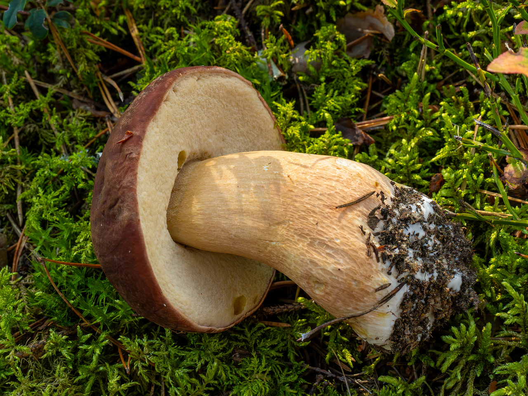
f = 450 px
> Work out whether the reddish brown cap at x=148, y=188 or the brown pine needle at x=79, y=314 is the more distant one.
the brown pine needle
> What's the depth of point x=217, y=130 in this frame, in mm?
approx. 200 mm
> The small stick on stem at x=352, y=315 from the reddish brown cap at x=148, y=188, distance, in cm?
approx. 8.7 cm
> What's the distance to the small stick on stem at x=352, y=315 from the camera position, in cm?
approx. 16.4 cm
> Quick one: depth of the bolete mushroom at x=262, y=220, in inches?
approx. 6.7 in
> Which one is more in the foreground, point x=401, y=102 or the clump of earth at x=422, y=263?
the clump of earth at x=422, y=263
